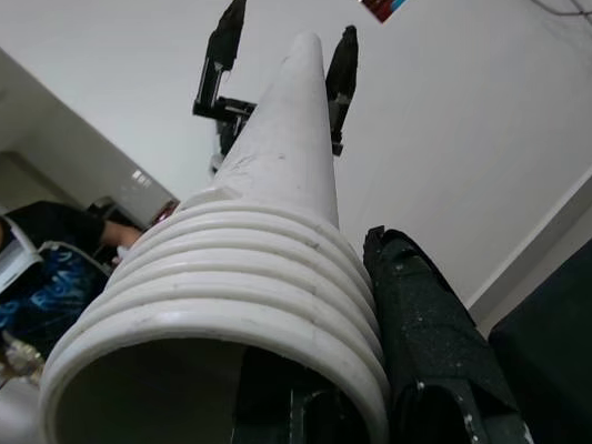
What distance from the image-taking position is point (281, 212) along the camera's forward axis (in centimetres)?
7.3

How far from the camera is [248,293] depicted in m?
0.058

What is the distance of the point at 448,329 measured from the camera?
64 mm

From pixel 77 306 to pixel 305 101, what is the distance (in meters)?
1.033

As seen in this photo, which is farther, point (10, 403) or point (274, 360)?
point (10, 403)

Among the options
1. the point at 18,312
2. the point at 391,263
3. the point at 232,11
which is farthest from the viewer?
the point at 18,312

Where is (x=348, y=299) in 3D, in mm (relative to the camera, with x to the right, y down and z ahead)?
(8, 11, 66)

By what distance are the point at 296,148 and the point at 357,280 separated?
0.199ft

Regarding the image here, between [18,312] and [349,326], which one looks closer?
[349,326]

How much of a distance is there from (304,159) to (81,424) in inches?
3.00

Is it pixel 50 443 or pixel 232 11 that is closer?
pixel 50 443

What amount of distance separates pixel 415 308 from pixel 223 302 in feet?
0.095

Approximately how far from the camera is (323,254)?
0.069 m

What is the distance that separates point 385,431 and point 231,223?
0.036 metres

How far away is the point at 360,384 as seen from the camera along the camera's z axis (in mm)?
58

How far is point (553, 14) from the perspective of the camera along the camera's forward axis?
1.147 m

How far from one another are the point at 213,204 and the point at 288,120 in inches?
3.16

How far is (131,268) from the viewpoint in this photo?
67mm

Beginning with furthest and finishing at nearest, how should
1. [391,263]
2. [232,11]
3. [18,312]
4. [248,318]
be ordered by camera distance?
[18,312] → [232,11] → [391,263] → [248,318]

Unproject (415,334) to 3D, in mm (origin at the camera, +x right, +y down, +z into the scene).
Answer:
(17, 16, 64)

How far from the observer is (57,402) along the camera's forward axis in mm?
65

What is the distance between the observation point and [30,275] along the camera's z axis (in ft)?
3.390

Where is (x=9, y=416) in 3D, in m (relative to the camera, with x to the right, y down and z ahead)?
(-0.213, 0.144, 0.352)
